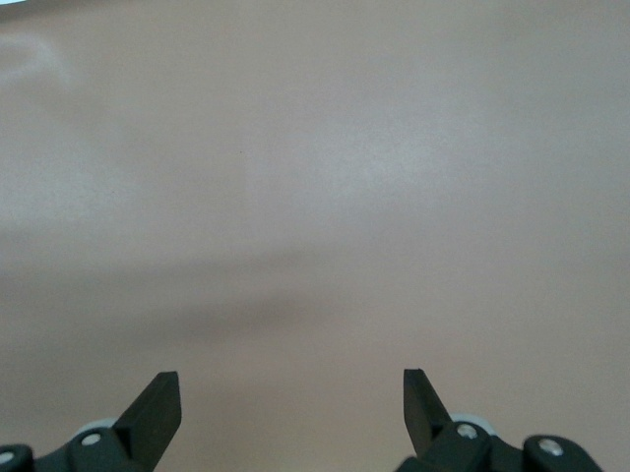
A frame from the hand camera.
the spot at <423, 92> distance from lens (centimetres) = 61.6
3D dist the spot at <367, 76> to the spot at <94, 393> (centimetres) = 72.9
nearer to lens (the spot at <561, 442> / the spot at <66, 265>) = spot at <561, 442>
viewer distance to the spot at <94, 393> (centimetres) = 67.9
the spot at <367, 76> z-depth (centimetres) = 61.4
the spot at <26, 103> depth (centimetres) = 62.5
sensor-to-spot at <519, 24> distance (centimetres) = 60.0
